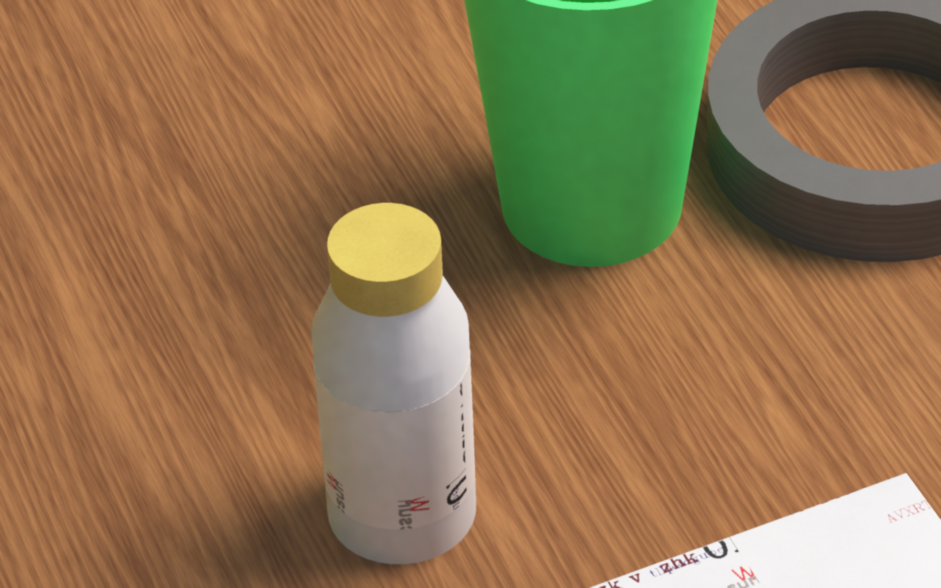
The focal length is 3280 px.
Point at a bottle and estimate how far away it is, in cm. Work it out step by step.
Position in the image: (393, 389)
Endpoints: (316, 389), (471, 377)
Size in the image = sqrt((471 - 316)**2 + (389 - 377)**2) = 155 px
Real size ~ 4.2 cm
Depth = focal length * real size / size in the image = 3280 * 4.2 / 155 = 88.9 cm
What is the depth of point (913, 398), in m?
0.964
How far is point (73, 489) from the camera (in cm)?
94.9
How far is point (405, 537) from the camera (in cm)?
91.7
